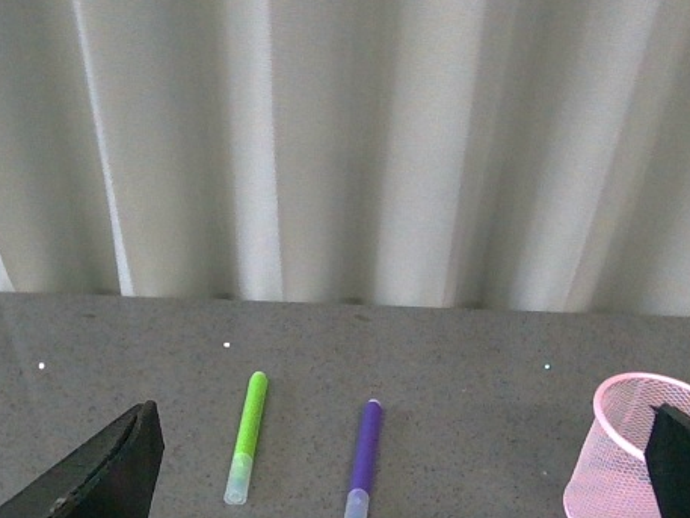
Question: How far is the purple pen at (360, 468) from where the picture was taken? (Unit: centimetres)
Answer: 44.0

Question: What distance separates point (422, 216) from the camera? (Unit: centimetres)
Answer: 60.8

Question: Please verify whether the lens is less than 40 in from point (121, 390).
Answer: yes

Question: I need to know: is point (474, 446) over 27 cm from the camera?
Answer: yes

